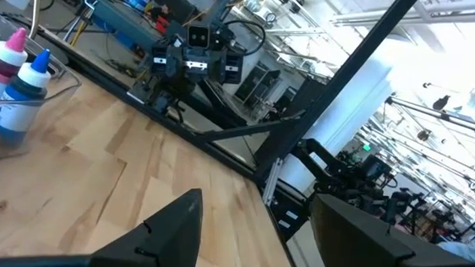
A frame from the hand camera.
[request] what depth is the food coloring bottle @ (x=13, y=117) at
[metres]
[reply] 0.310 m
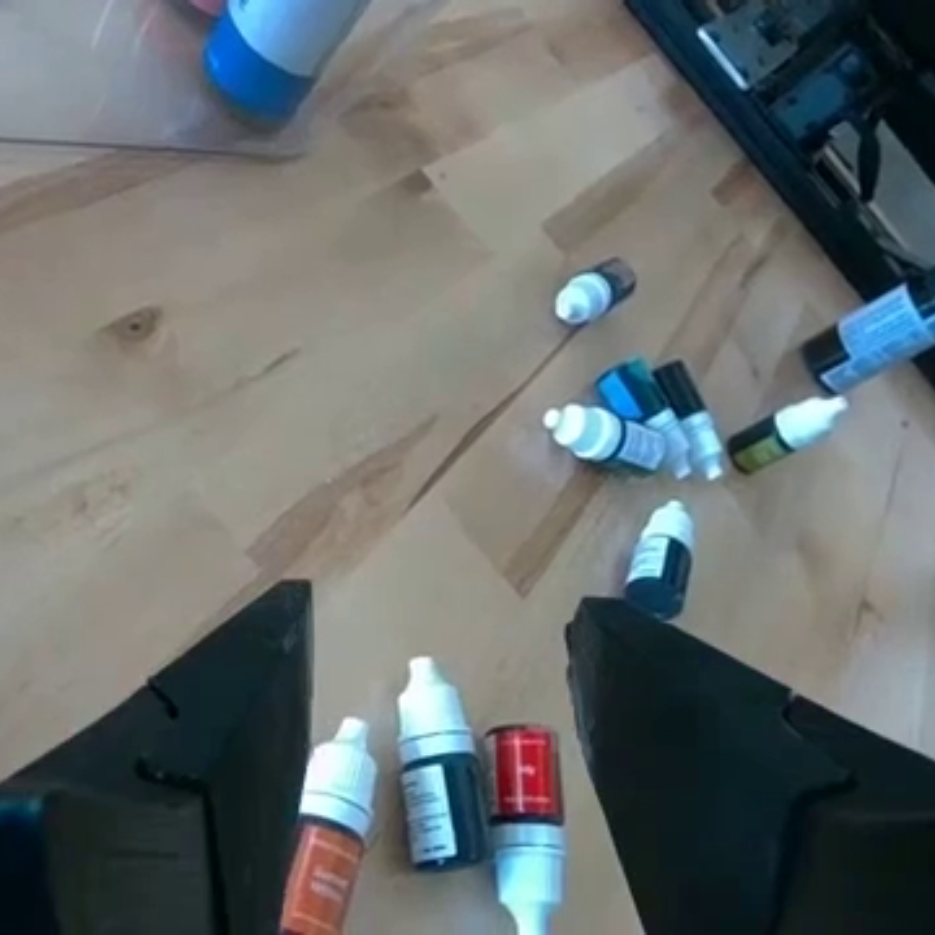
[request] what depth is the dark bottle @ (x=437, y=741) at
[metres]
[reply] 0.210 m
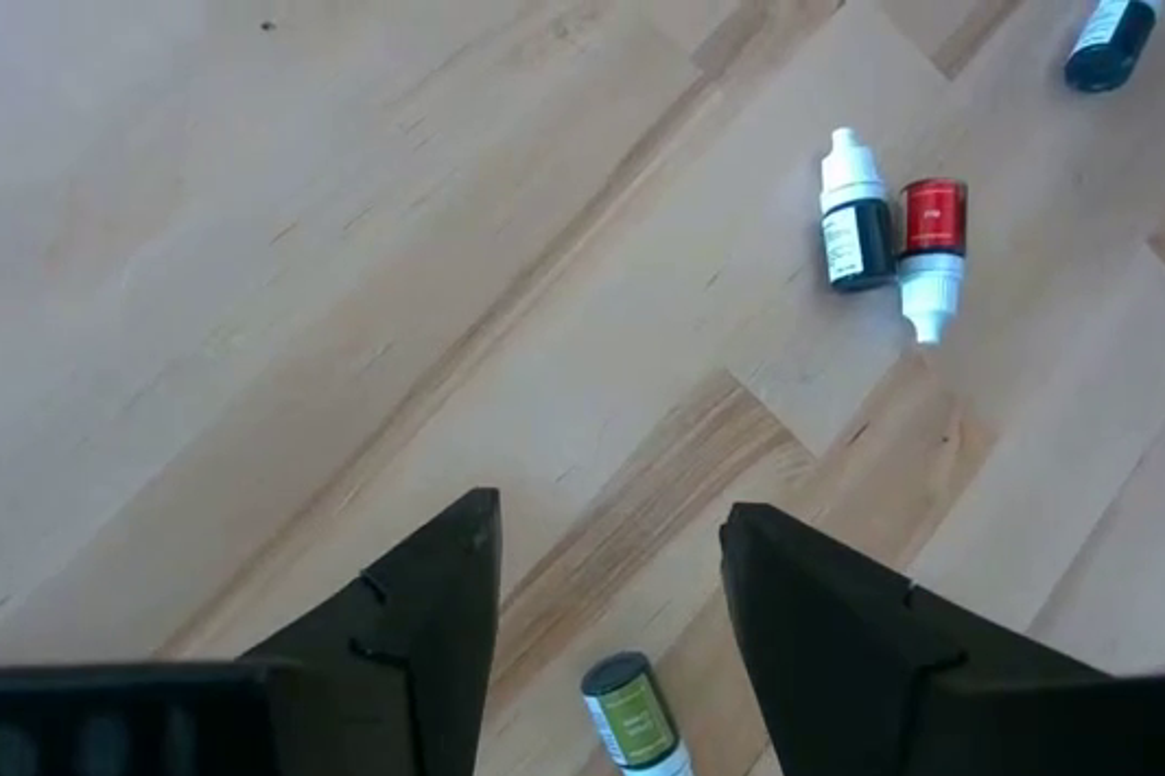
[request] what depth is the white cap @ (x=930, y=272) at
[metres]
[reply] 0.218 m
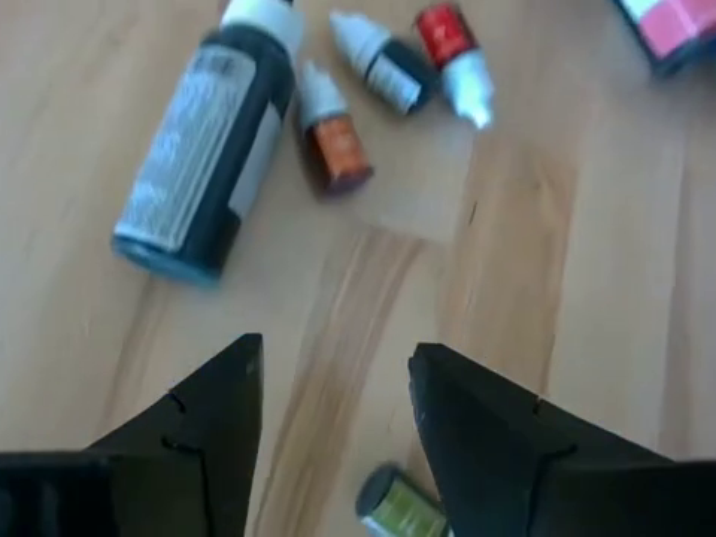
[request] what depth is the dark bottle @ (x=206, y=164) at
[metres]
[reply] 0.149 m
